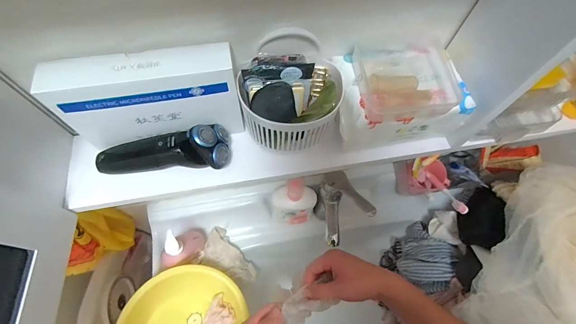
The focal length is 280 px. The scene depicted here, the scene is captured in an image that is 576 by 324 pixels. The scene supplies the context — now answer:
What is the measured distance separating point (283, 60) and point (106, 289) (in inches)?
23.91

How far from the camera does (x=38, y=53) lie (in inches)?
12.60

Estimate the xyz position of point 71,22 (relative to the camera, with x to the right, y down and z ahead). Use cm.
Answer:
(-26.7, -17.2, 35.2)

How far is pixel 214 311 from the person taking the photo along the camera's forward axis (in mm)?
571

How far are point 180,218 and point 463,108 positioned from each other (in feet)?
1.894

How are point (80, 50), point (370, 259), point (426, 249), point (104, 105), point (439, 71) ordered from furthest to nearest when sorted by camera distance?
point (370, 259), point (426, 249), point (80, 50), point (439, 71), point (104, 105)

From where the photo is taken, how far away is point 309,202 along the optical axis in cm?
61.1

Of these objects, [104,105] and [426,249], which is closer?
[104,105]

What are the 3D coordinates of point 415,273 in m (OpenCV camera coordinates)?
(0.284, 0.250, 0.636)

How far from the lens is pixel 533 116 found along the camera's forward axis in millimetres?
413

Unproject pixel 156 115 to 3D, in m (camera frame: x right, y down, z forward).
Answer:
(-0.150, -0.053, 0.326)

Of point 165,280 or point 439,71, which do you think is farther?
point 165,280

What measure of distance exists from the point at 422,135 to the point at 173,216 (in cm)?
53.1

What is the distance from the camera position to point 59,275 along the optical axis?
0.309 meters

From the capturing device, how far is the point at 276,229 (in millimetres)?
709

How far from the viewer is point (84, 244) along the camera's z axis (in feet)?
1.873

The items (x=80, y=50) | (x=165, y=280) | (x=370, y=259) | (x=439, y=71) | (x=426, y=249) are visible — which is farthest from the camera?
(x=370, y=259)

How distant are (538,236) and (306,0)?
523 millimetres

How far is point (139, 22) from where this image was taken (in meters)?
0.410

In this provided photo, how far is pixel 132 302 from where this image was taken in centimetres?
51.0

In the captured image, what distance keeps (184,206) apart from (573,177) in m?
0.720

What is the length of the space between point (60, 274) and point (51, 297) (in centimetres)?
2.3
